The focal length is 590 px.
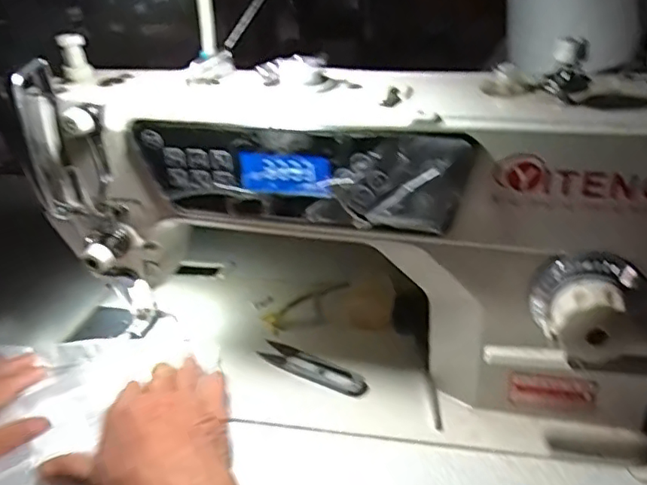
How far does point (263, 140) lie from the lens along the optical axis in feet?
1.136

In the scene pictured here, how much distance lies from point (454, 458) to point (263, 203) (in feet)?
0.676

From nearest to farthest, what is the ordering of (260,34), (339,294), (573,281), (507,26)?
(573,281) < (260,34) < (339,294) < (507,26)

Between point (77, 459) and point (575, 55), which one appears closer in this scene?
point (575, 55)

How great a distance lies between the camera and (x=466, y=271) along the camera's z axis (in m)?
0.365

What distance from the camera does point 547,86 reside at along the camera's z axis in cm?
31.4

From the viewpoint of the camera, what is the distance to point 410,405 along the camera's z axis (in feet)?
1.373

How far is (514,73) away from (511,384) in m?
0.202

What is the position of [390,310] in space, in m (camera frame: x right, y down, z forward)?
(0.058, 0.059, 0.503)

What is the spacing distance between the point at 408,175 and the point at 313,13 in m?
0.233

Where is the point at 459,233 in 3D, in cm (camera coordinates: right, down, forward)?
(8.1, -0.6, 34.5)

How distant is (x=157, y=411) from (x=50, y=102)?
21.4 centimetres

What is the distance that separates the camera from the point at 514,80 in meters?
0.338

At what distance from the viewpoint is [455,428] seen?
40.2 centimetres

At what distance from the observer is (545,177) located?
316mm

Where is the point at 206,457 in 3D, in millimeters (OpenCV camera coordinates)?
(-67, 122, 335)

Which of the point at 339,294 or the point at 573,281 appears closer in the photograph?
the point at 573,281

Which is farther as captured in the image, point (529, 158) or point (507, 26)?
point (507, 26)

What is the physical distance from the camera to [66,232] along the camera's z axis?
0.419 meters

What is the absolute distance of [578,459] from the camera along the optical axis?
0.371m

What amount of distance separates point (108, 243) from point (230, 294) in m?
0.180

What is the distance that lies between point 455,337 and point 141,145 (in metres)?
0.244

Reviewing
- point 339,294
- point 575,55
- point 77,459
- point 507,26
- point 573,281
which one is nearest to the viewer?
point 575,55
